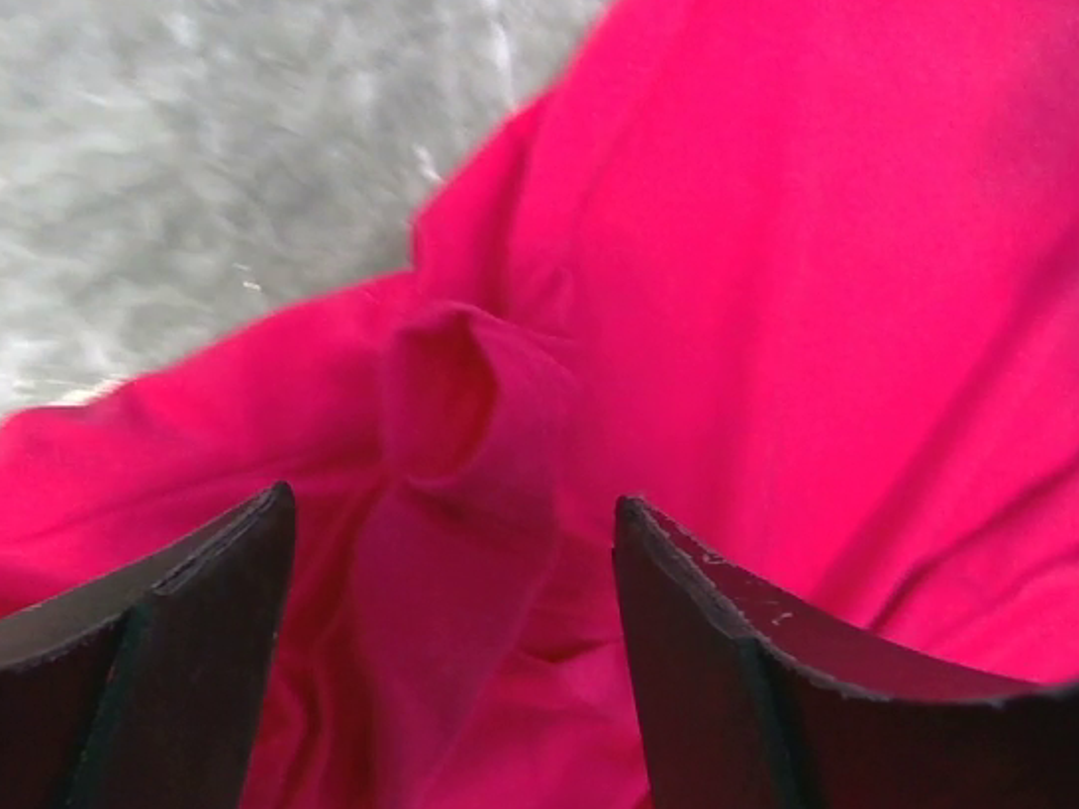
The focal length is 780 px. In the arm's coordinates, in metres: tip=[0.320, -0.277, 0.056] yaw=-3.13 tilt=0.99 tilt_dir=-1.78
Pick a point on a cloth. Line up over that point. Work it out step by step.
Cloth: at (777, 275)
Spot straight below the gripper: (445, 509)
Gap right in the picture ≈ 0.103 m
Gap up in the picture ≈ 0.064 m
Picture right, in the arm's axes = (cos(yaw), sin(yaw)) = (cos(-3.13), sin(-3.13)) = (-1.000, -0.012)
Picture up, in the arm's axes = (-sin(yaw), cos(yaw)) = (0.012, -1.000)
Move = gap right · picture right + gap up · picture up = 0.103 · (-1.000, -0.012) + 0.064 · (0.012, -1.000) = (-0.102, -0.065) m
Target = tip + move = (0.320, -0.277) + (-0.102, -0.065) = (0.218, -0.342) m
Length of the move = √((-0.102)² + (-0.065)²) = 0.121 m
Lined up before moving (within 0.02 m)? 0.121 ≥ 0.02, so no
